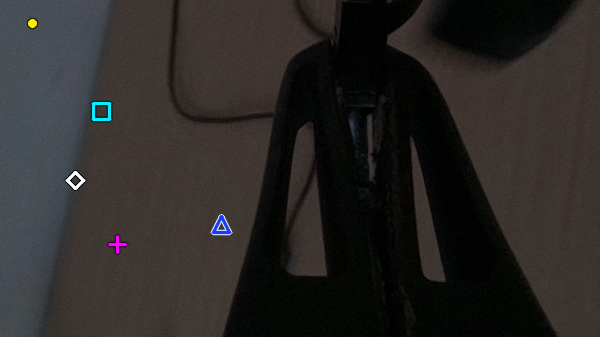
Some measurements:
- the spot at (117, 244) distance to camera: 0.48 meters
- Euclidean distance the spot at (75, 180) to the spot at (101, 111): 0.05 meters
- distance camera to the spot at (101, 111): 0.51 meters
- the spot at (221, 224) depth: 0.44 meters
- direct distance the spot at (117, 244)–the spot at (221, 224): 0.09 meters
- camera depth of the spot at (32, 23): 0.47 meters
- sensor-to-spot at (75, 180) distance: 0.51 meters
